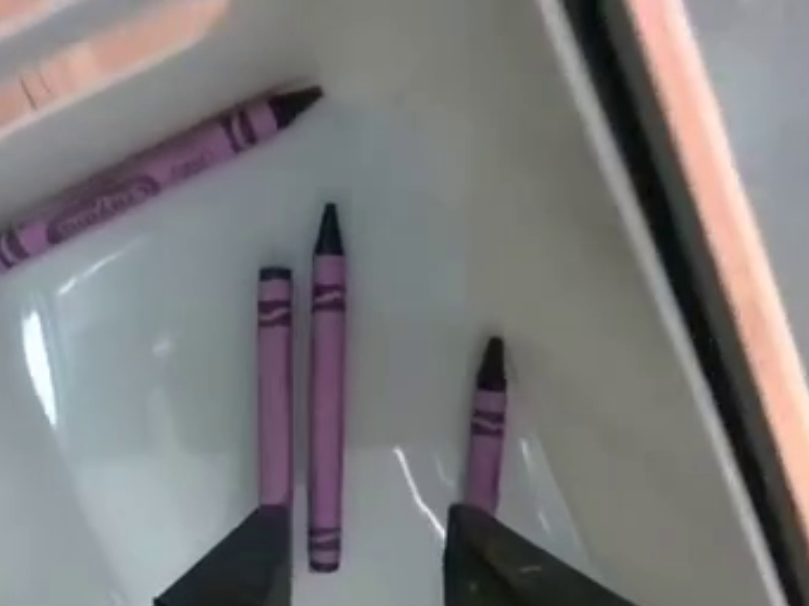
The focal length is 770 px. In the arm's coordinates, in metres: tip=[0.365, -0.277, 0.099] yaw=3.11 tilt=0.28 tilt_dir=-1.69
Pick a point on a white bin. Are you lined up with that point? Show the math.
White bin: at (34, 396)
Going straight down, the gripper lands at: (343, 464)
Offset right in the image: about -0.079 m
Offset up in the image: about 0.017 m
Image right, in the arm's axes = (cos(yaw), sin(yaw)) = (cos(3.11), sin(3.11)) = (-1.000, 0.032)
Image up, in the arm's axes = (-sin(yaw), cos(yaw)) = (-0.032, -1.000)
Move = offset right * image right + offset up * image up = -0.079 * (-1.000, 0.032) + 0.017 * (-0.032, -1.000) = (0.078, -0.020) m
New position = tip + move = (0.365, -0.277) + (0.078, -0.020) = (0.443, -0.297) m
Distance to move = sqrt(0.078^2 + (-0.020)^2) = 0.081 m
Lined up (within 0.02 m)? 0.081 >= 0.02, so no
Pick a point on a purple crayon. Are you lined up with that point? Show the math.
Purple crayon: at (154, 171)
Going straight down, the gripper lands at: (343, 464)
Offset right in the image: about -0.045 m
Offset up in the image: about 0.070 m
Image right, in the arm's axes = (cos(yaw), sin(yaw)) = (cos(3.11), sin(3.11)) = (-1.000, 0.032)
Image up, in the arm's axes = (-sin(yaw), cos(yaw)) = (-0.032, -1.000)
Move = offset right * image right + offset up * image up = -0.045 * (-1.000, 0.032) + 0.070 * (-0.032, -1.000) = (0.043, -0.071) m
New position = tip + move = (0.365, -0.277) + (0.043, -0.071) = (0.408, -0.348) m
Distance to move = sqrt(0.043^2 + (-0.071)^2) = 0.083 m
Lined up (within 0.02 m)? 0.083 >= 0.02, so no
